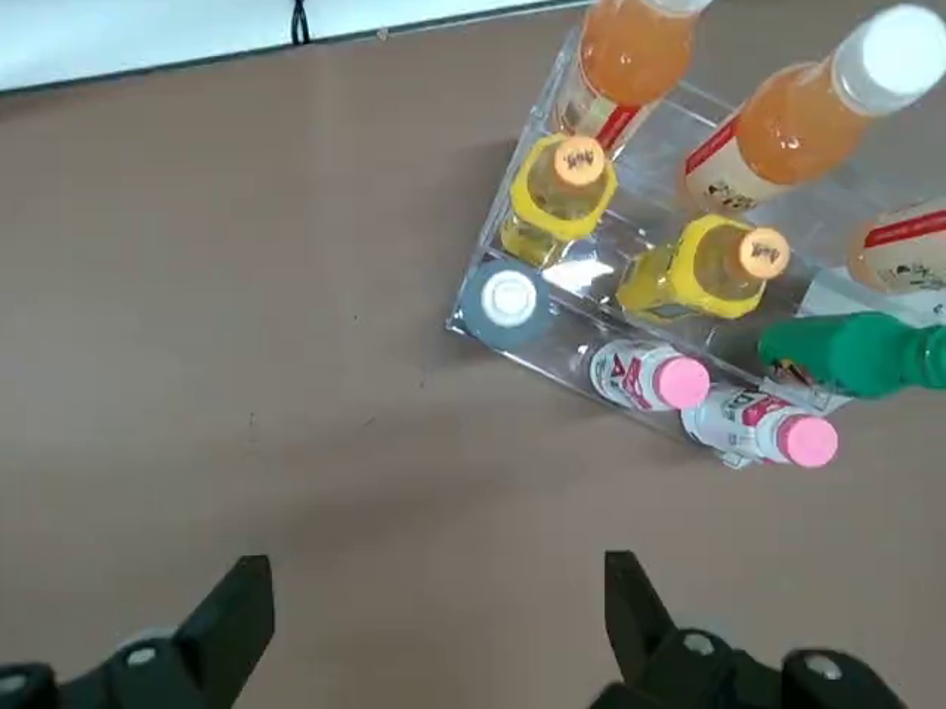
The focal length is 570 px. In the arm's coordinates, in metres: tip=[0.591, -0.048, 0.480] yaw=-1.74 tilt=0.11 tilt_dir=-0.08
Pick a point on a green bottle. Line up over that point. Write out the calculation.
Green bottle: at (865, 355)
Going straight down, the gripper lands at: (473, 403)
Offset right in the picture ≈ 0.281 m
Offset up in the picture ≈ 0.053 m
Picture right, in the arm's axes = (cos(yaw), sin(yaw)) = (cos(-1.74), sin(-1.74)) = (-0.168, -0.986)
Picture up, in the arm's axes = (-sin(yaw), cos(yaw)) = (0.986, -0.168)
Move = offset right × picture right + offset up × picture up = 0.281 × (-0.168, -0.986) + 0.053 × (0.986, -0.168) = (0.005, -0.286) m
Target = tip + move = (0.591, -0.048) + (0.005, -0.286) = (0.596, -0.334) m
Length of the move = √(0.005² + (-0.286)²) = 0.286 m
Already lined up (within 0.02 m)? 0.286 ≥ 0.02, so no
